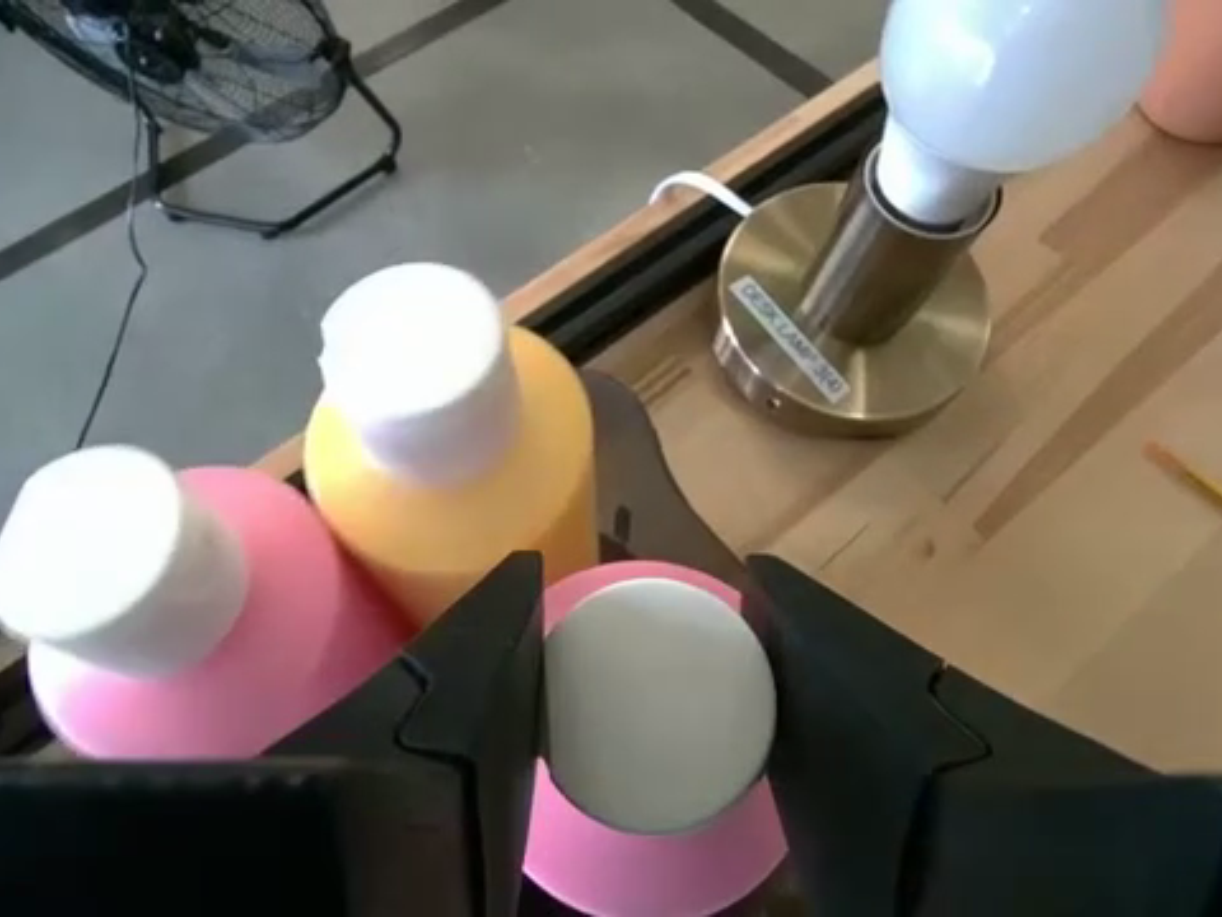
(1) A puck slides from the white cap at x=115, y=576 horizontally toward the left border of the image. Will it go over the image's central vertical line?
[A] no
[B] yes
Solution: A
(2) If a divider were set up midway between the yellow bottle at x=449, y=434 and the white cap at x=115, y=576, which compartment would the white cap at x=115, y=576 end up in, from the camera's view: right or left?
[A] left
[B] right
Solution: A
